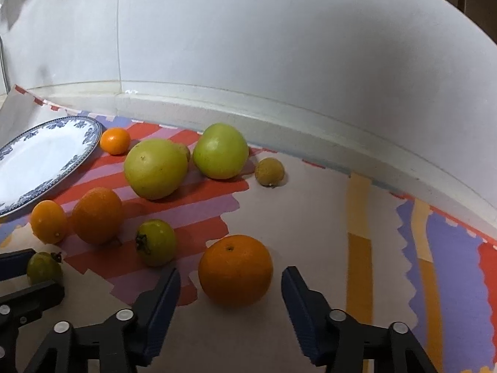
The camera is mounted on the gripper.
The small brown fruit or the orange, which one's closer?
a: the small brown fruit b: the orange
b

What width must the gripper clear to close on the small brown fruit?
28 mm

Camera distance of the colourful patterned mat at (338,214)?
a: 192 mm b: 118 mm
a

